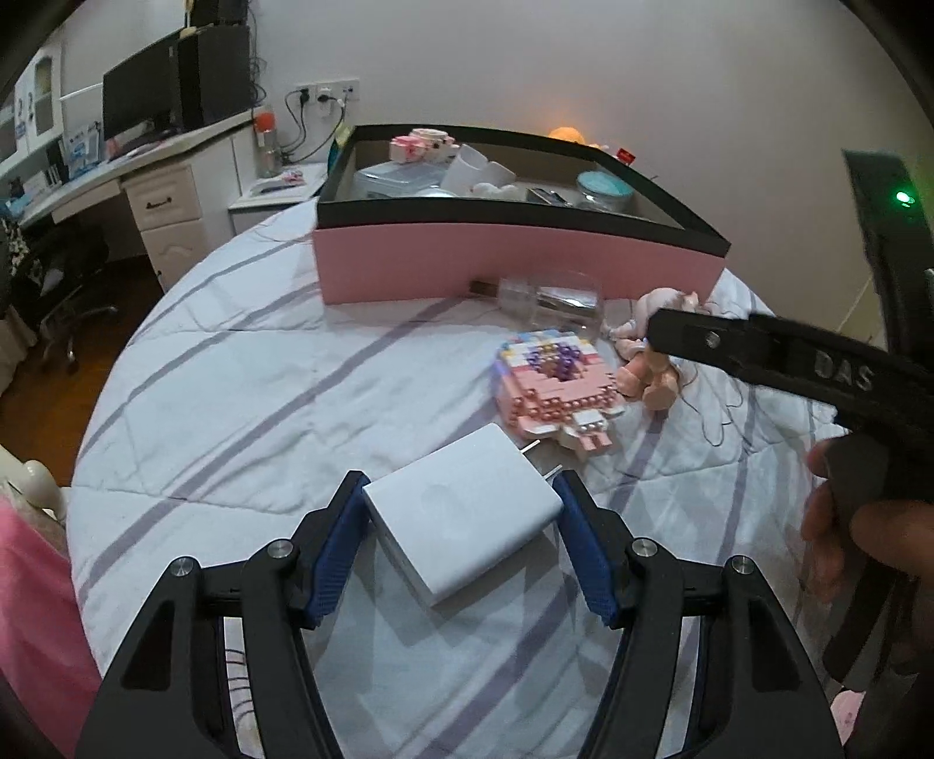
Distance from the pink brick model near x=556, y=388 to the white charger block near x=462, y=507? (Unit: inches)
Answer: approx. 2.4 inches
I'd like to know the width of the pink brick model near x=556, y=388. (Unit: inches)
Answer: approx. 2.1 inches
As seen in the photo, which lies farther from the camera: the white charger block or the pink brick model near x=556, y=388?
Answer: the pink brick model
